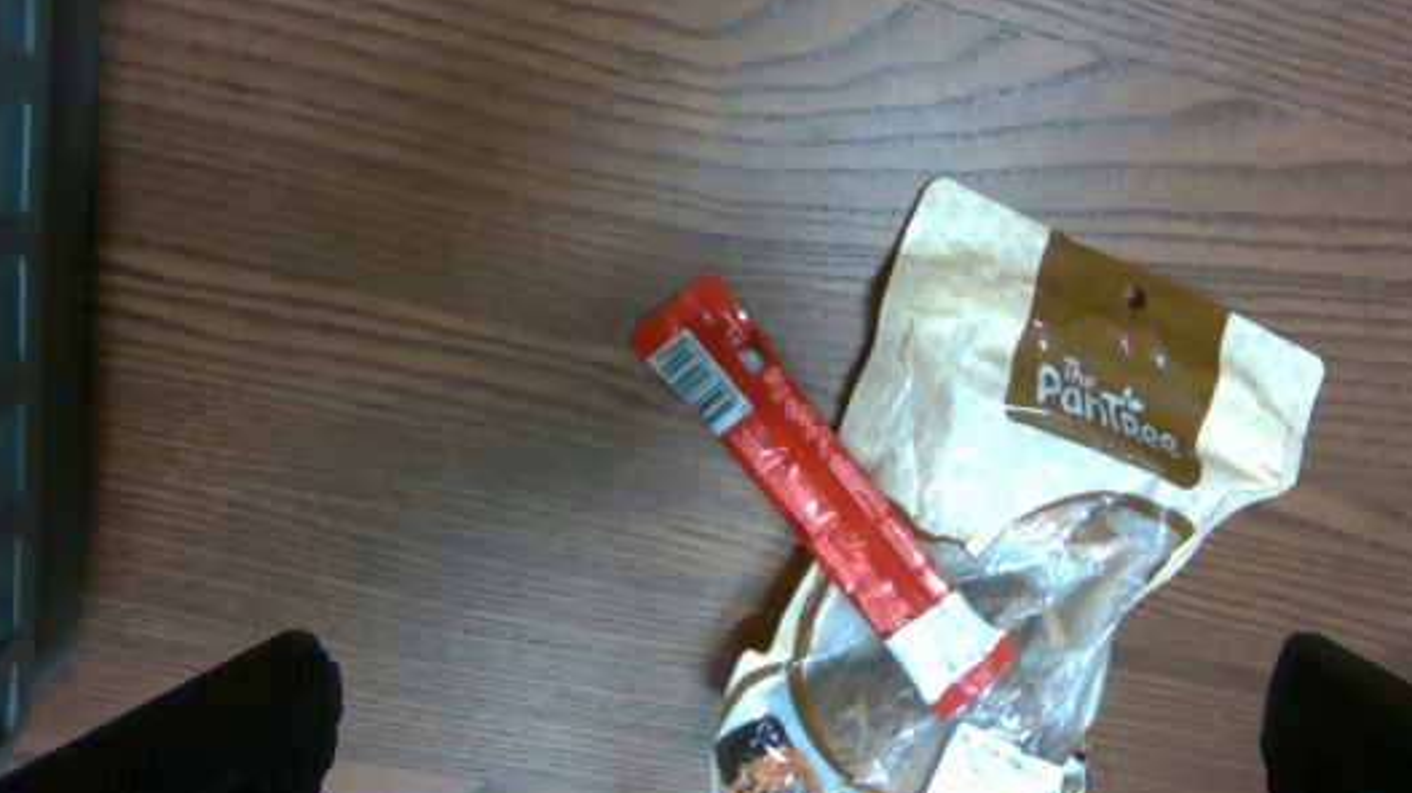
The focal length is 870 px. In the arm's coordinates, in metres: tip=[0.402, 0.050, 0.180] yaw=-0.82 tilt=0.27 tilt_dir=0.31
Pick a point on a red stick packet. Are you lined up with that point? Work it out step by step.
Red stick packet: pixel (697, 341)
Where the gripper would land: (720, 365)
Gap right in the picture ≈ -0.007 m
Gap up in the picture ≈ 0.008 m
Picture right, in the arm's axes = (cos(yaw), sin(yaw)) = (cos(-0.82), sin(-0.82)) = (0.682, -0.731)
Picture up, in the arm's axes = (-sin(yaw), cos(yaw)) = (0.731, 0.682)
Move = gap right × picture right + gap up × picture up = -0.007 × (0.682, -0.731) + 0.008 × (0.731, 0.682) = (0.001, 0.011) m
Target = tip + move = (0.402, 0.050) + (0.001, 0.011) = (0.403, 0.061) m
Length of the move = √(0.001² + 0.011²) = 0.011 m
Lined up (within 0.02 m)? 0.011 < 0.02, so yes
